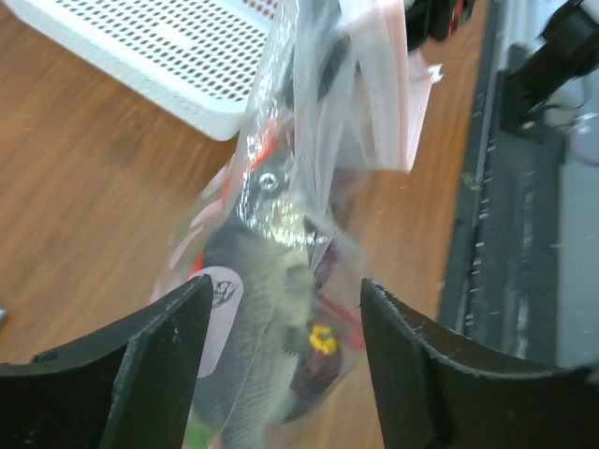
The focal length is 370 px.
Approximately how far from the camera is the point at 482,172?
1.600ft

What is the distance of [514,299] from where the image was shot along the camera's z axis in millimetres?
416

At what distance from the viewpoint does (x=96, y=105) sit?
15.27 inches

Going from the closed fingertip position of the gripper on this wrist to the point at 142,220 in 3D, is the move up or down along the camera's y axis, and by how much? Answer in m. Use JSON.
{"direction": "up", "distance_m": 0.031}

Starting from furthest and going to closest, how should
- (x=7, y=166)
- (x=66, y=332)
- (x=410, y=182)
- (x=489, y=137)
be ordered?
(x=489, y=137), (x=410, y=182), (x=7, y=166), (x=66, y=332)

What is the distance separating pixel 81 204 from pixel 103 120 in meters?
0.100

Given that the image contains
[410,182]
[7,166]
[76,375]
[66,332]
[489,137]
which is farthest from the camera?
[489,137]

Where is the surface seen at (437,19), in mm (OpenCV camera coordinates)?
(65, -103, 178)

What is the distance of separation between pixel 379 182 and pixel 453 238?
0.110 metres

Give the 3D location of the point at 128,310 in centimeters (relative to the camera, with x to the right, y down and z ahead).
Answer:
(-15.6, 7.3, 31.9)

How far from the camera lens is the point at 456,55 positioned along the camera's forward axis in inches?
22.59

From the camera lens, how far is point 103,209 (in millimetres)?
347

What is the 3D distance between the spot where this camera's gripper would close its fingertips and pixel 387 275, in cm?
26.4

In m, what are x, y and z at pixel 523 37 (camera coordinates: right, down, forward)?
(0.385, -0.335, 0.636)

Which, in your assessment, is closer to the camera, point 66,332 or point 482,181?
point 66,332

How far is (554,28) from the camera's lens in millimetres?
469

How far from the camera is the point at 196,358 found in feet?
0.419

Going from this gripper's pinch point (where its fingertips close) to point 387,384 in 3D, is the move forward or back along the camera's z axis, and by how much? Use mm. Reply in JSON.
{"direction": "back", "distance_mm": 44}

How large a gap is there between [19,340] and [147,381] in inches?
11.23

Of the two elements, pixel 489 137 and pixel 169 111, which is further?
pixel 489 137

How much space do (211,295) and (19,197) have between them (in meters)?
0.295

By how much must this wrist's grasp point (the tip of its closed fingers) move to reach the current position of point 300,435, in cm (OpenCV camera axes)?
(0.4, 15.6, 16.5)

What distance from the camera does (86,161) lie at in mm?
361

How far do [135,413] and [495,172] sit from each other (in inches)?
20.49

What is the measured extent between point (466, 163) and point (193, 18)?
1.322 feet

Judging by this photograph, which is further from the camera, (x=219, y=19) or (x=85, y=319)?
(x=219, y=19)

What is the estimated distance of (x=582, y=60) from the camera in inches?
18.26
